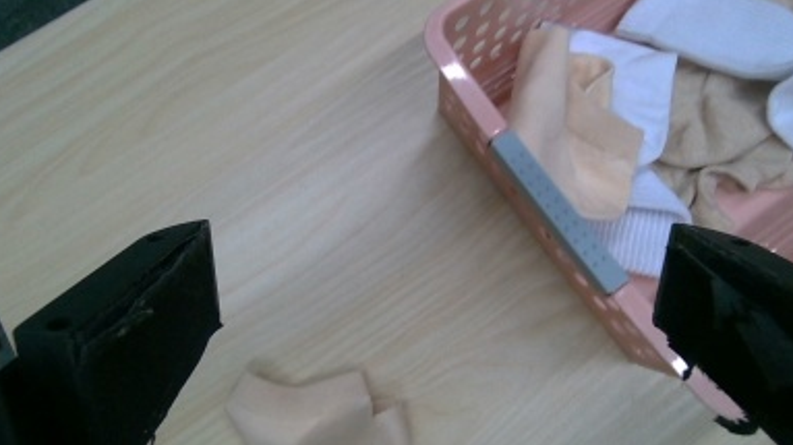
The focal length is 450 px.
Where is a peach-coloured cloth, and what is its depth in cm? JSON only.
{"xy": [311, 423], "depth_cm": 24.7}
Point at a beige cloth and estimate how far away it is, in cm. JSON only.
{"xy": [582, 143], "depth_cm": 23.6}
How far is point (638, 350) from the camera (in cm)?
22.8
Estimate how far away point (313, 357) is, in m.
0.257
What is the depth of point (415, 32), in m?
0.300
